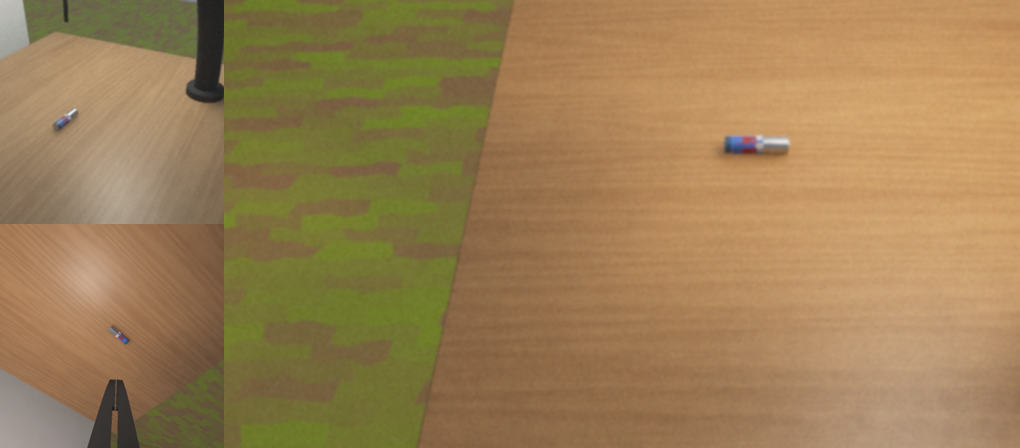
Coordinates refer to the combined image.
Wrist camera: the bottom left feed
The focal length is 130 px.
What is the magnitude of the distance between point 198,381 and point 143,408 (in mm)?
1327

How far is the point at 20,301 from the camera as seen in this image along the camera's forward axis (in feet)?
1.168

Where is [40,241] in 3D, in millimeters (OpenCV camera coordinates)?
(-157, -209, 301)

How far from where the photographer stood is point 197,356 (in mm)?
367

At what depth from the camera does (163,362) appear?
15.14 inches

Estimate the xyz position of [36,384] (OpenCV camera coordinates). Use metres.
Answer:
(-0.272, 0.180, 0.464)

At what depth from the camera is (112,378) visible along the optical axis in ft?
1.393

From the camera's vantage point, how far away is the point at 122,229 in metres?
0.278

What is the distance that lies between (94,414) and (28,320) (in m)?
0.414

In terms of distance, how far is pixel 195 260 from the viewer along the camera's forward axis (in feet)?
0.932

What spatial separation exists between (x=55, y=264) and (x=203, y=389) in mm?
1854

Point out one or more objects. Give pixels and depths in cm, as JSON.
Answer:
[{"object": "battery", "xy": [118, 334], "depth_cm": 34.6}]

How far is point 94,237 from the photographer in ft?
0.945

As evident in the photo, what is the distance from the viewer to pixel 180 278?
30.0cm
